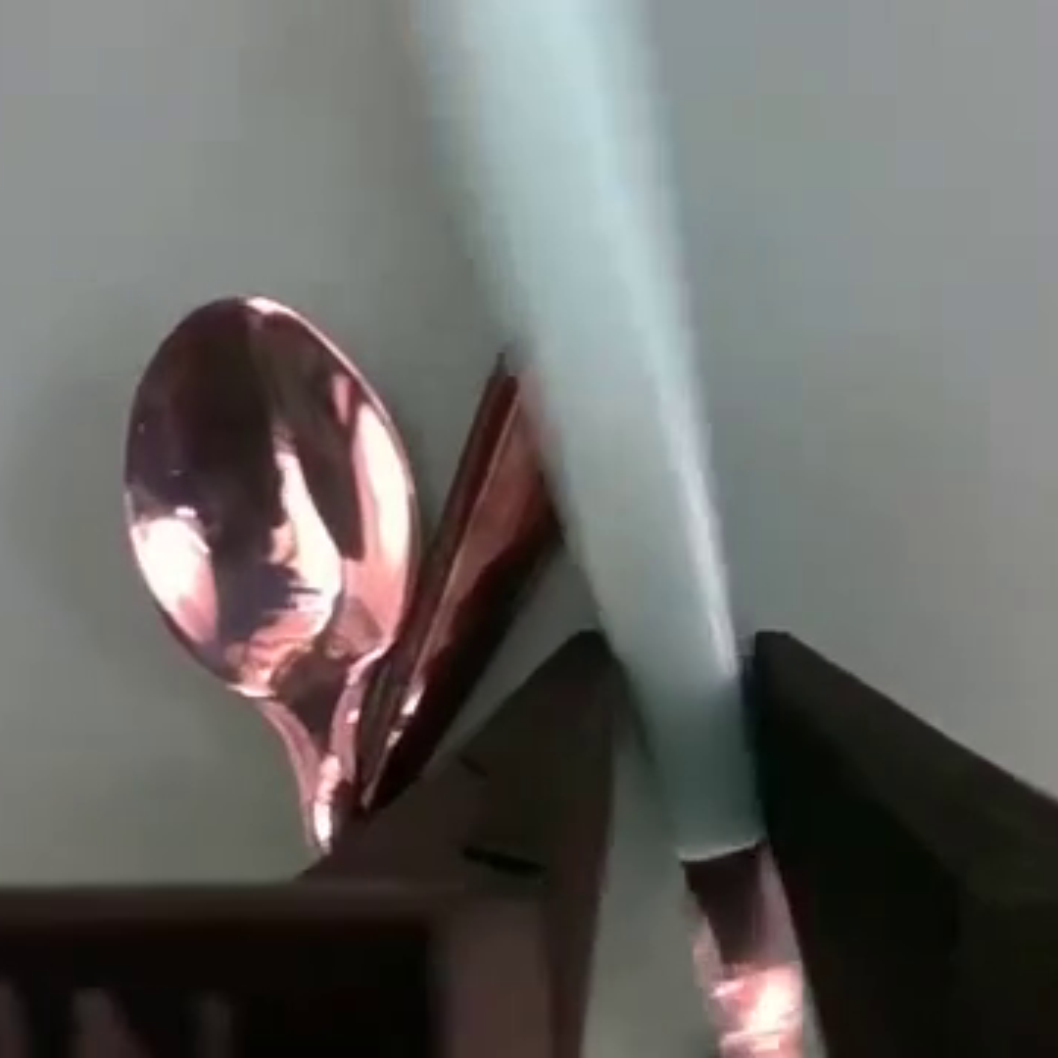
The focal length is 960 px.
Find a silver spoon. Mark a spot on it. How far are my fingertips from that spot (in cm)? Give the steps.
Where the fingertips would meet: at (702, 687), depth: about 10.9 cm
Silver spoon: at (271, 509), depth: about 8.8 cm
Forward = object depth - fingertip depth = 8.8 - 10.9 = -2.1 cm
Right of the fingertips: about -4.2 cm
Down from the fingertips: about -2.0 cm
Total distance = sqrt(forward^2 + right^2 + down^2) = sqrt((-2.1)^2 + (-4.2)^2 + (-2.0)^2) = 5.1 cm
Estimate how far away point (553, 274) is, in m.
0.09
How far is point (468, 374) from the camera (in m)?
0.10
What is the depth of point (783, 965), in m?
0.10
